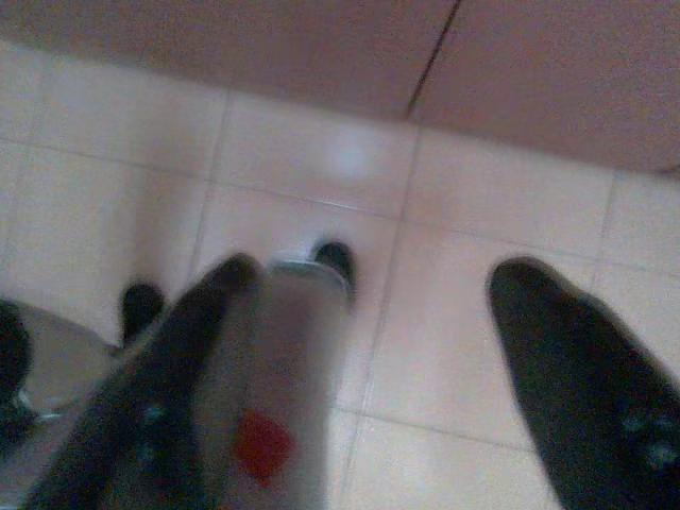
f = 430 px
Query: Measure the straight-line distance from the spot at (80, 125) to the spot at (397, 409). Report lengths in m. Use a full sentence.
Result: The 3D distance between the spot at (80, 125) and the spot at (397, 409) comes to 0.629 m.
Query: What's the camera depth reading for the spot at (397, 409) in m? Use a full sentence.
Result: The spot at (397, 409) appears at a camera distance of 0.632 m.
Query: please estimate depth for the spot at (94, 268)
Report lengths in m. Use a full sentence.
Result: The spot at (94, 268) sits 0.652 m from the camera.
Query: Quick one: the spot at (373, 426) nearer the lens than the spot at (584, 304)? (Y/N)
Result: N
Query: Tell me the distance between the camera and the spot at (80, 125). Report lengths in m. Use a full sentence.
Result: The distance between the camera and the spot at (80, 125) comes out to 0.631 m.
